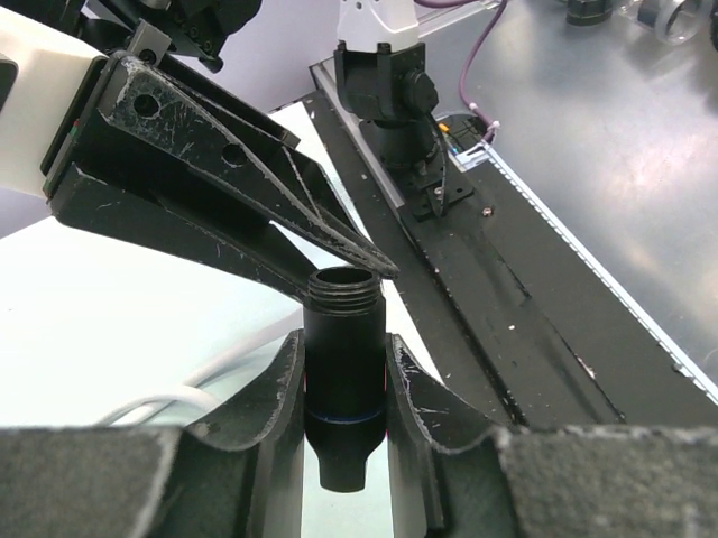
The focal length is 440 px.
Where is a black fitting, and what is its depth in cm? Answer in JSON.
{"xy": [344, 307], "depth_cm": 12.2}
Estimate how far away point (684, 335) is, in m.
0.332
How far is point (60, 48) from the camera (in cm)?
14.0
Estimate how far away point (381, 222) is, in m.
0.496
